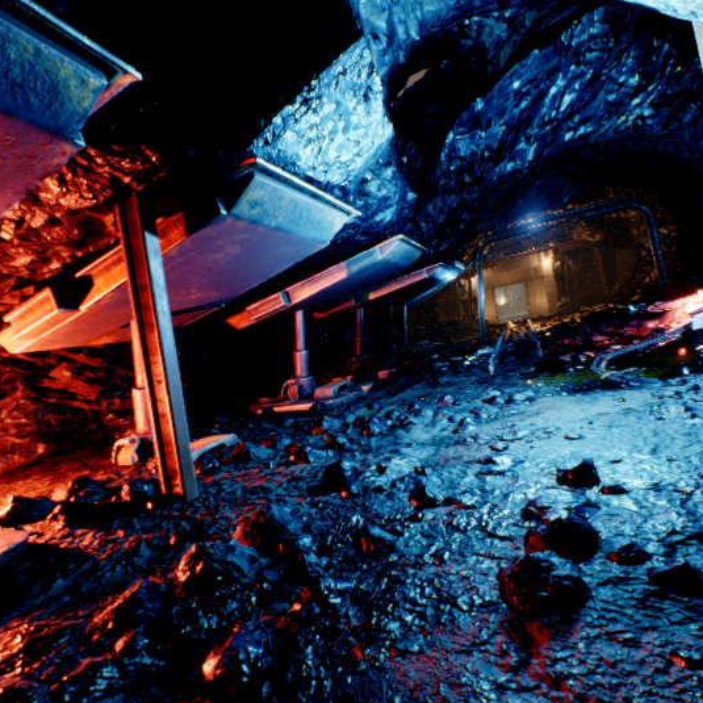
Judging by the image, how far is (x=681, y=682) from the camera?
3.54ft

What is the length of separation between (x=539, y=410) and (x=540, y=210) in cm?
1002

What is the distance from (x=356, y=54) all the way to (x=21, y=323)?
324cm

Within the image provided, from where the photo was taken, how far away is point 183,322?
4918 mm

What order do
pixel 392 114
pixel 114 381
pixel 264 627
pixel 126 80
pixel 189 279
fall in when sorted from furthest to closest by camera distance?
pixel 392 114 → pixel 114 381 → pixel 189 279 → pixel 126 80 → pixel 264 627

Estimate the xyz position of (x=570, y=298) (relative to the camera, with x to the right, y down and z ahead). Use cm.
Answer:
(1239, -288, 2437)

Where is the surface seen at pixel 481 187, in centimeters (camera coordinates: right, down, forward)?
(220, -276, 739)

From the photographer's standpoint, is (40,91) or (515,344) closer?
(40,91)

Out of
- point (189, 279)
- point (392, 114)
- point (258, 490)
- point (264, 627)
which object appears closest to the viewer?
point (264, 627)

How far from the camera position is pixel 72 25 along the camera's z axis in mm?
2103

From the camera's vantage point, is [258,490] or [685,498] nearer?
[685,498]

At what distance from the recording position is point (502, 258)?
23554mm

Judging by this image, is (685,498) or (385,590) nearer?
(385,590)

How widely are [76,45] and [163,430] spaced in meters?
2.08

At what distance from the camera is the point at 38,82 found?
1655 millimetres

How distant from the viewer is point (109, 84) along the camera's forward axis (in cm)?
190

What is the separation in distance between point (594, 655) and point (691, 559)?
69 centimetres

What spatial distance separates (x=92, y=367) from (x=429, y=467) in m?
5.36

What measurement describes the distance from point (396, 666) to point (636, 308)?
11876 millimetres

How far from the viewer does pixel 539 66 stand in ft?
19.9

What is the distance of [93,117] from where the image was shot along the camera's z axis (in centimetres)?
231

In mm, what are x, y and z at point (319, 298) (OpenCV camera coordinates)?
(-515, -821, 6817)

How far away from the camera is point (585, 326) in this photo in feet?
34.9
